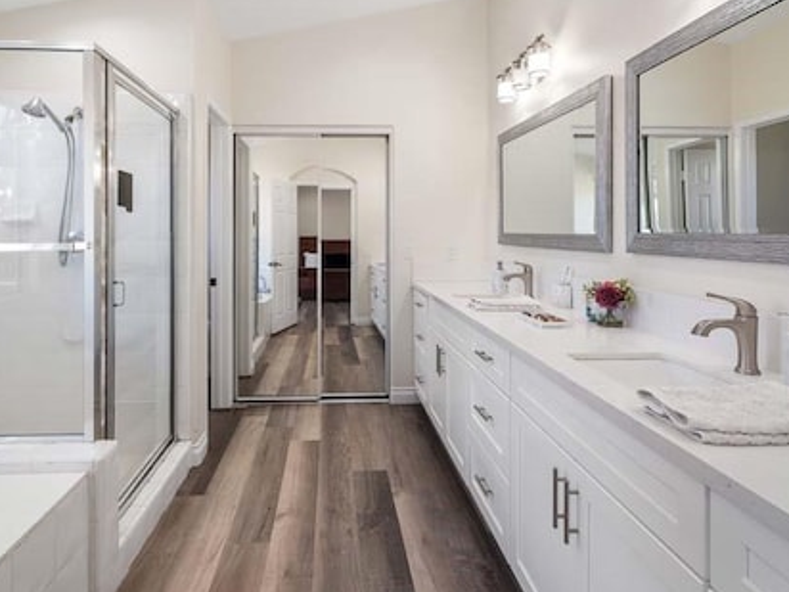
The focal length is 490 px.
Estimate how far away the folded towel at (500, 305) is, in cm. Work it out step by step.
Edges: (468, 304), (540, 304)
Actual span ≈ 37.9 cm
Span in pixels = 540 - 468 = 72 px
Depth = focal length * actual span / span in pixels = 490 * 37.9 / 72 = 257.9 cm
